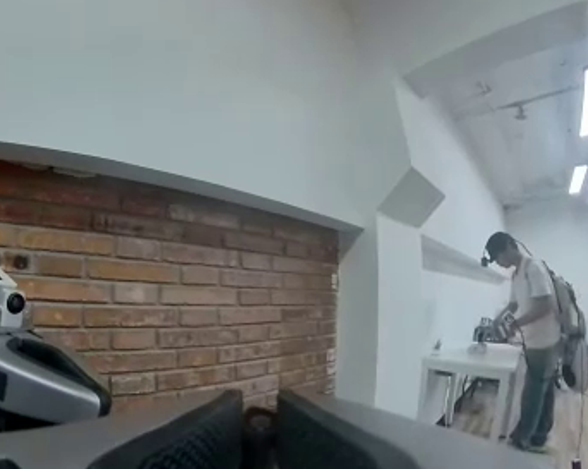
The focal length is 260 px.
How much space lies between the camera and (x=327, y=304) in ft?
3.343

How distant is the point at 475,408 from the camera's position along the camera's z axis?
6.783 feet

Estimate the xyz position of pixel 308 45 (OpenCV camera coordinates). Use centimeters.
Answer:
(8.4, -83.4, 103.8)

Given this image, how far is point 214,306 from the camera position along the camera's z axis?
2.290ft

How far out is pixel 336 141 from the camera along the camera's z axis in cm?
101.3

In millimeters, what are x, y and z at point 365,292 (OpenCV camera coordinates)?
(280, 221, 981)

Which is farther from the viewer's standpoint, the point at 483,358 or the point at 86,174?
the point at 483,358

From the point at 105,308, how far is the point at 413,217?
4.045 ft

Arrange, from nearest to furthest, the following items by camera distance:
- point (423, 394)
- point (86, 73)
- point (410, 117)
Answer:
point (86, 73)
point (410, 117)
point (423, 394)

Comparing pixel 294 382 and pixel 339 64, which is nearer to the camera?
pixel 294 382

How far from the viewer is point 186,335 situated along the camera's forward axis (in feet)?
2.053

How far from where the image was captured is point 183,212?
2.250 ft

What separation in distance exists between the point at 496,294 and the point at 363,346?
4.506m

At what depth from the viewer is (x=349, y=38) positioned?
135.5 cm

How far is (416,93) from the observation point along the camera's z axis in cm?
120.6

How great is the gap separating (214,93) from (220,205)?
0.324 m

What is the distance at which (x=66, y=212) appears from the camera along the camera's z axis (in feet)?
1.571

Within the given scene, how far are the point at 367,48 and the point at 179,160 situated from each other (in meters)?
1.257

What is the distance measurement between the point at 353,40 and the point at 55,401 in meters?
1.799

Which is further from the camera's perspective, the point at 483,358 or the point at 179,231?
the point at 483,358

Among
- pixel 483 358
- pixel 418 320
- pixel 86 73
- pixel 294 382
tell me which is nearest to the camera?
pixel 86 73

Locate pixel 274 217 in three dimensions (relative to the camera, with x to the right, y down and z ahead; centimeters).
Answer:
(-6.8, -6.1, 90.4)

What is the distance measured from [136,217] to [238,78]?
514 mm
